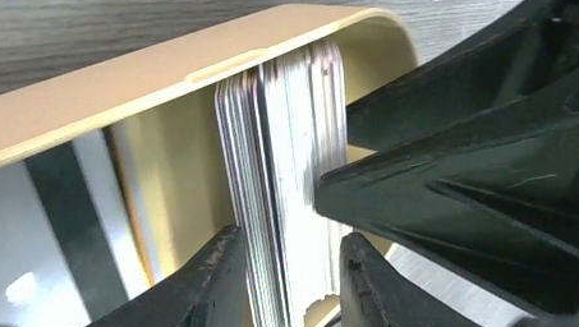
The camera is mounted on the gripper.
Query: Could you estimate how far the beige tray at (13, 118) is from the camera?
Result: Around 10.7cm
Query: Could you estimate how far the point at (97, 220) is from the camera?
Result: Around 15.7cm
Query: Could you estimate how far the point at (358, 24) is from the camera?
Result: Around 17.1cm
